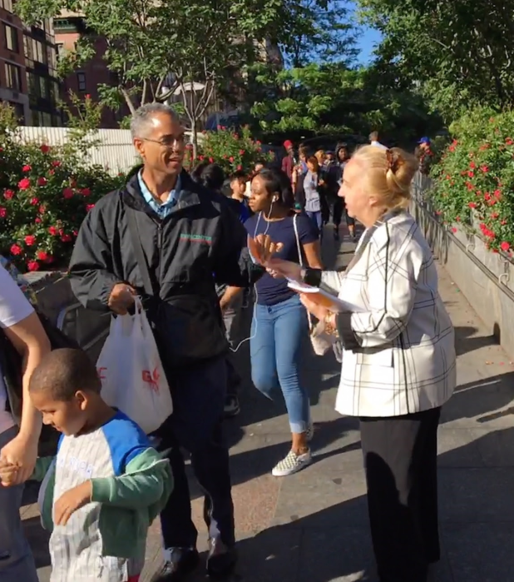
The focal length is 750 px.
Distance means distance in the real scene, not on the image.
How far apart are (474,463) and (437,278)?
6.62 feet

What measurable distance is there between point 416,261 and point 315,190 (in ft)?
35.6

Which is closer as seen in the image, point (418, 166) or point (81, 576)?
point (81, 576)

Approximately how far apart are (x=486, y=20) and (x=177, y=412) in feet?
29.6

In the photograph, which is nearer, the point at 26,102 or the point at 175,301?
the point at 175,301

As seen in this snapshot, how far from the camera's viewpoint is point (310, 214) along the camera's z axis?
520 inches

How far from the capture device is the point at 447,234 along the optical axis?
10914 mm

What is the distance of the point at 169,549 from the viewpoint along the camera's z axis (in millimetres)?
3498

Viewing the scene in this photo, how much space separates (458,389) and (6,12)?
55.1 m

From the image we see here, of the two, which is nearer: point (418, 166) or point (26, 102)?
point (418, 166)

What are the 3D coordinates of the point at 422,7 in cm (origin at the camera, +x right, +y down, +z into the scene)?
(226, -385, 1028)

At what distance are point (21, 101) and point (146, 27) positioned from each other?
42755mm

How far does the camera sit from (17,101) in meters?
53.7

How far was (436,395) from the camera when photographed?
293 centimetres

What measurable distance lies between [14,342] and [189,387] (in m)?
0.96

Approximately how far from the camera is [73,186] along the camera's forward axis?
23.4 feet

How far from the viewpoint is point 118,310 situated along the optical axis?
3037 mm

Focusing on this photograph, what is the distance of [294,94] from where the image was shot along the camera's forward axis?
3662 cm

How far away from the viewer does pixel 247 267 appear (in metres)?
3.33

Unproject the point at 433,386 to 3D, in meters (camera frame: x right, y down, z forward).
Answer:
(0.68, 0.37, 2.91)

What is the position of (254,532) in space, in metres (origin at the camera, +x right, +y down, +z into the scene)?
(-0.02, 1.25, 3.90)

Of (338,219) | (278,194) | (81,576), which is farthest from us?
(338,219)

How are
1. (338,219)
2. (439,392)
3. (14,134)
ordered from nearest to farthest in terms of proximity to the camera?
(439,392)
(14,134)
(338,219)
